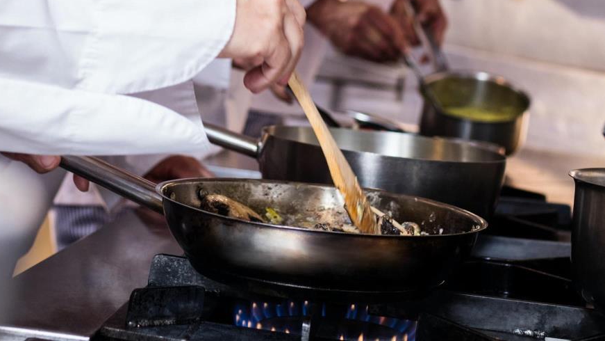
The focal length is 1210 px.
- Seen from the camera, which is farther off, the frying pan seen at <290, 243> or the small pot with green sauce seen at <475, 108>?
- The small pot with green sauce
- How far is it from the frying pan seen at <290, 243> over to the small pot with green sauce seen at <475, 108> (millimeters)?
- Around 990 millimeters
